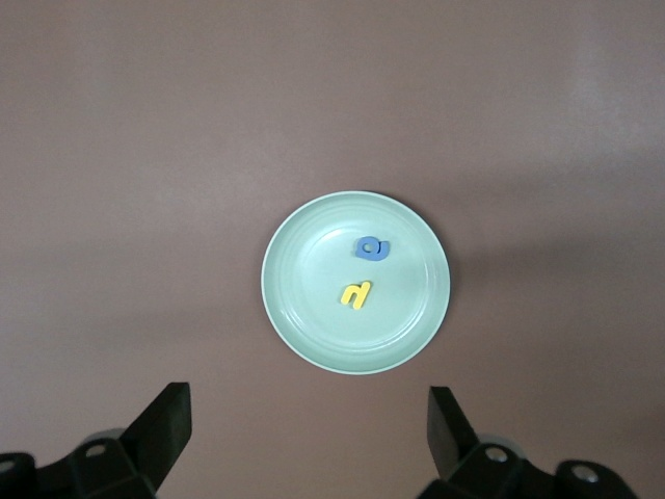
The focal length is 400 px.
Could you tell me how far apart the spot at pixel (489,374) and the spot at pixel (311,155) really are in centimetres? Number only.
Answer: 31.5
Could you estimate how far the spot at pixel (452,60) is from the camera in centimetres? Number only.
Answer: 40.4
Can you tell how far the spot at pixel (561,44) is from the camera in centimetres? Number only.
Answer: 39.0
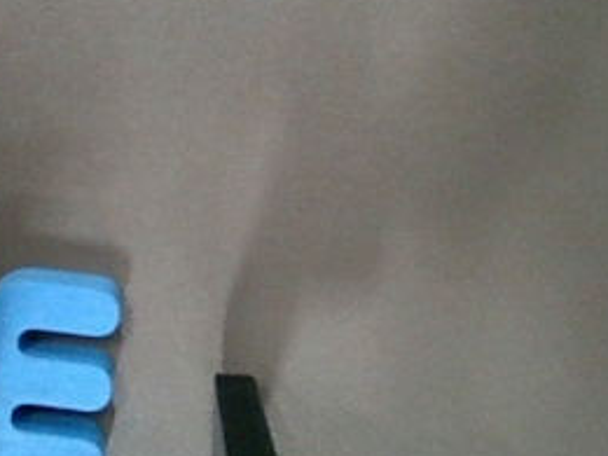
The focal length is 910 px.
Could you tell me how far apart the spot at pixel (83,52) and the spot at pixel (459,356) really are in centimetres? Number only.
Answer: 8.4
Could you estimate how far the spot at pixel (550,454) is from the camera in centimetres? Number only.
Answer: 17.7
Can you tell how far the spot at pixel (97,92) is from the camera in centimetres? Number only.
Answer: 14.9
